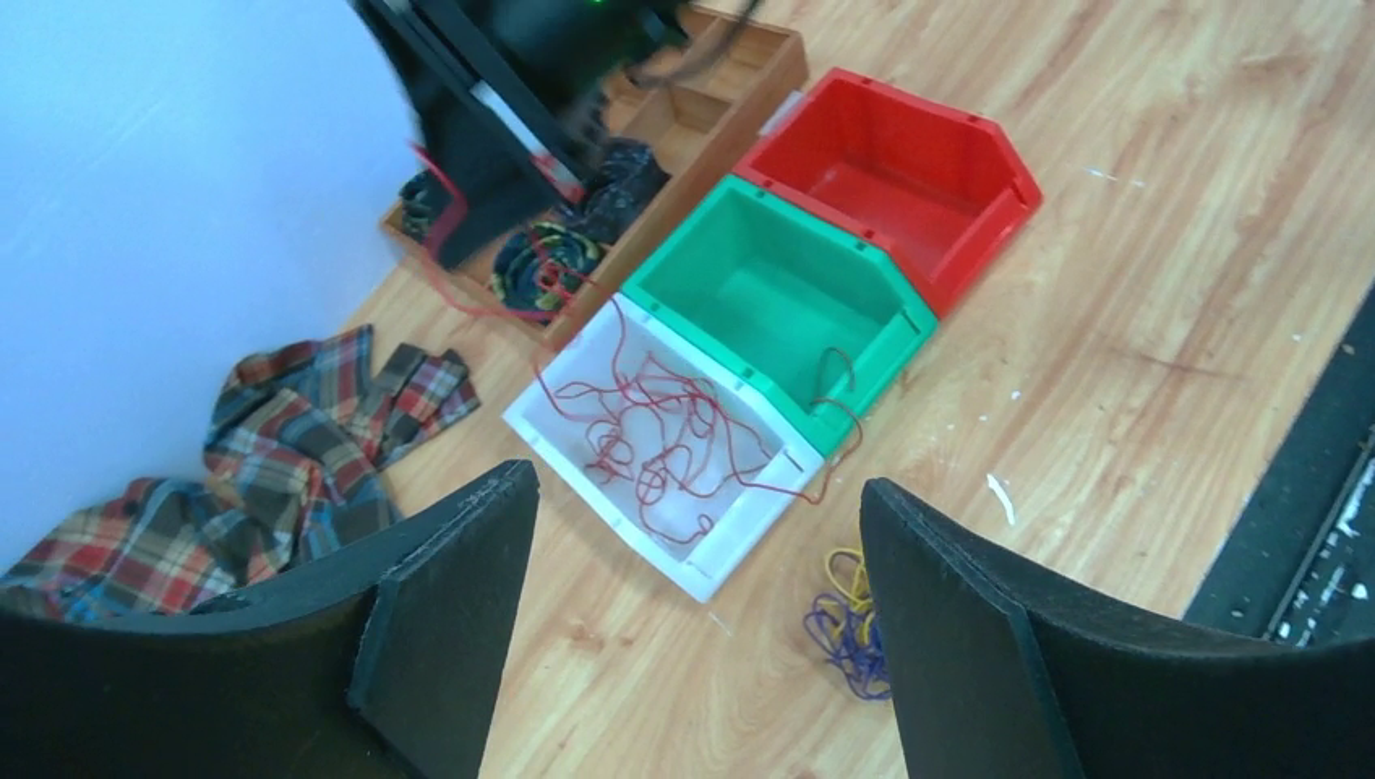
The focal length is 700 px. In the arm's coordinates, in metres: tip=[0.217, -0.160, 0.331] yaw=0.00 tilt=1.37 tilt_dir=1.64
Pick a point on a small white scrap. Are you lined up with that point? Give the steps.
Small white scrap: at (994, 486)
Spot straight below the gripper: (873, 667)
Offset right in the image ≈ 0.085 m
Offset up in the image ≈ 0.106 m
Image right, in the arm's axes = (cos(yaw), sin(yaw)) = (cos(0.00), sin(0.00)) = (1.000, 0.000)
Image up, in the arm's axes = (-sin(yaw), cos(yaw)) = (0.000, 1.000)
Move = offset right × image right + offset up × image up = 0.085 × (1.000, 0.000) + 0.106 × (0.000, 1.000) = (0.085, 0.106) m
New position = tip + move = (0.217, -0.160) + (0.085, 0.106) = (0.302, -0.054) m
Distance to move = √(0.085² + 0.106²) = 0.136 m
Lined up (within 0.02 m)? 0.136 ≥ 0.02, so no
